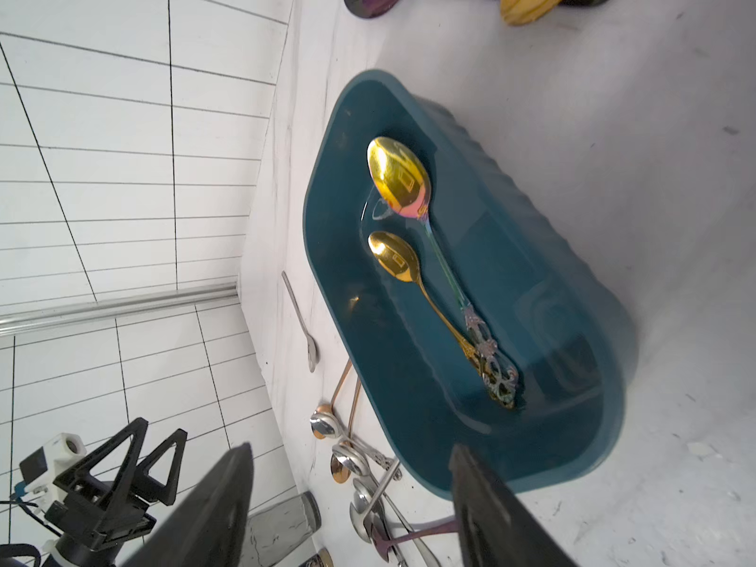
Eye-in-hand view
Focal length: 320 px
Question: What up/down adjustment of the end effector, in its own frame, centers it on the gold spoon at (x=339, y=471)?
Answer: down 30.3 cm

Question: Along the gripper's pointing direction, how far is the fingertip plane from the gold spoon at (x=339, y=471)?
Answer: around 20.7 cm

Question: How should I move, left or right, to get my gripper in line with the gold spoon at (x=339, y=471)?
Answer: left

